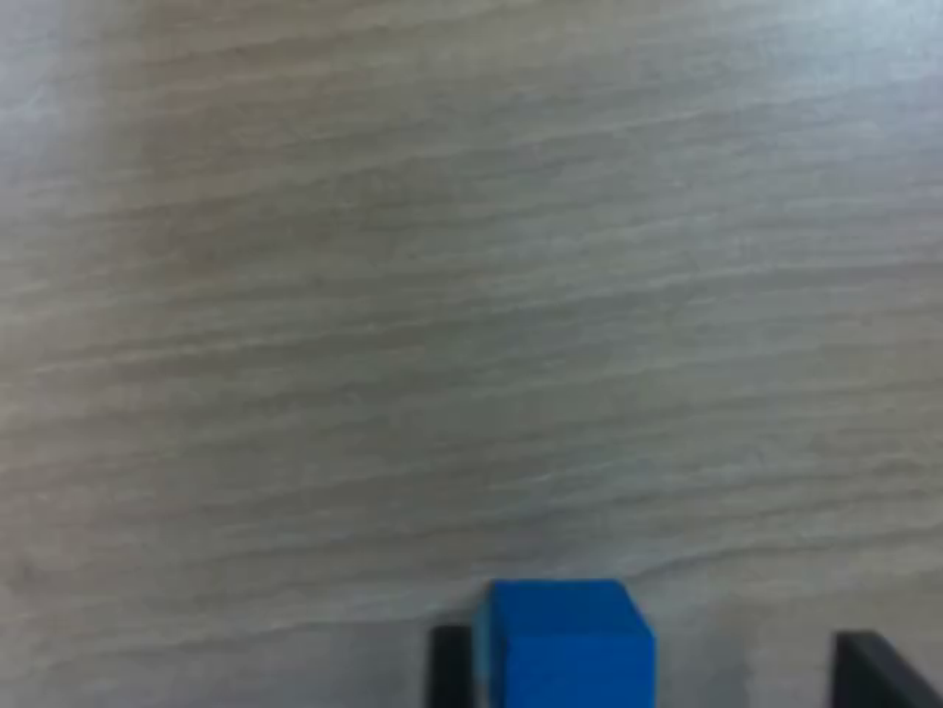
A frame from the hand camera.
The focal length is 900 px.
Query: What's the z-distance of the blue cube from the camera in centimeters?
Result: about 14.7 centimetres
